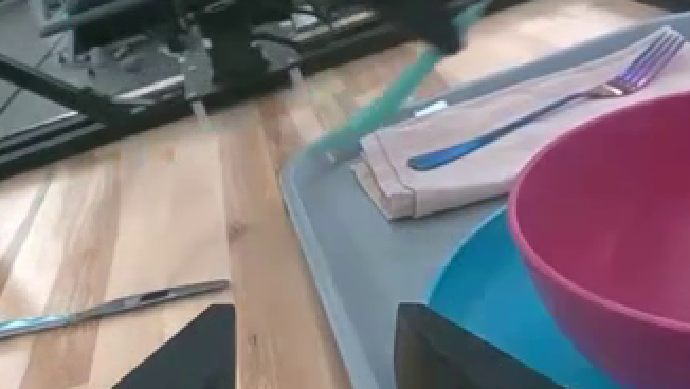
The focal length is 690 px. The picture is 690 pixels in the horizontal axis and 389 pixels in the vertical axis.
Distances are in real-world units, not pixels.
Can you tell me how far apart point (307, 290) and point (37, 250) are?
10.56 inches

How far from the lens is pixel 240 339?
372 mm

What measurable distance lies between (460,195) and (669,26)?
242mm

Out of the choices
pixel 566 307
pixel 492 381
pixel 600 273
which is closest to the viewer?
pixel 492 381

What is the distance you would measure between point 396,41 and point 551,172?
49.7cm

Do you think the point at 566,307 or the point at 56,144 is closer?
the point at 566,307

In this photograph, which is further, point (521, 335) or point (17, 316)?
point (17, 316)

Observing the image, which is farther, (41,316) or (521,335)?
(41,316)

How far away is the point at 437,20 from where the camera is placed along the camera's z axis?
1.336 feet

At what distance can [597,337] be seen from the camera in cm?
21.5

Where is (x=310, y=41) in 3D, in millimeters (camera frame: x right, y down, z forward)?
(-42, -171, 773)

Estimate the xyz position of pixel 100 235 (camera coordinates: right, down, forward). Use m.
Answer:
(-0.196, 0.033, 0.527)

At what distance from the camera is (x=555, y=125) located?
45.7 cm

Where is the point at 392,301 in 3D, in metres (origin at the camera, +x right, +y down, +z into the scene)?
(0.023, 0.056, 0.365)

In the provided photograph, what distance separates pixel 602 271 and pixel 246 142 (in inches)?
15.19

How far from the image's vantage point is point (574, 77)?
505 millimetres

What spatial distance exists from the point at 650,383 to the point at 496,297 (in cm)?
10.5

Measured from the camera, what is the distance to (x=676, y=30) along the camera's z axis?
1.766 feet

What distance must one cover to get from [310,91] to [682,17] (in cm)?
32.0

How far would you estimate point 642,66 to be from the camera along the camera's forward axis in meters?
0.493

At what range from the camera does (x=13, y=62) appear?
2.263 feet

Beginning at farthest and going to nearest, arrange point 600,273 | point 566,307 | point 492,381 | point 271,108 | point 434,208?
point 271,108 → point 434,208 → point 600,273 → point 566,307 → point 492,381

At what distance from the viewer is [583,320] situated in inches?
8.51
